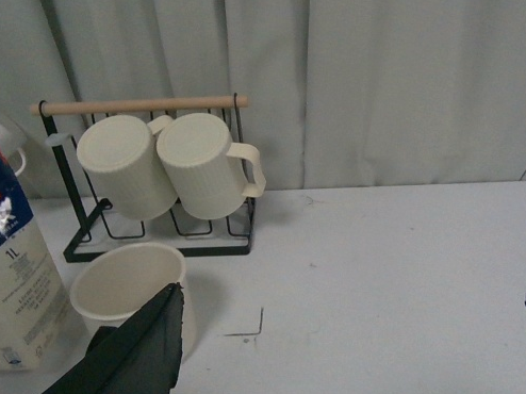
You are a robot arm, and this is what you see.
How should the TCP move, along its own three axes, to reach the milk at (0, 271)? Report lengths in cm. 22.4cm left, 12.9cm down, 15.3cm forward.
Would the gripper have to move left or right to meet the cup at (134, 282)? Left.
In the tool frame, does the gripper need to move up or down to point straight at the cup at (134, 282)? Down.
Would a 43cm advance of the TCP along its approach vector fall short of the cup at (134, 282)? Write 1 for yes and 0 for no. 0
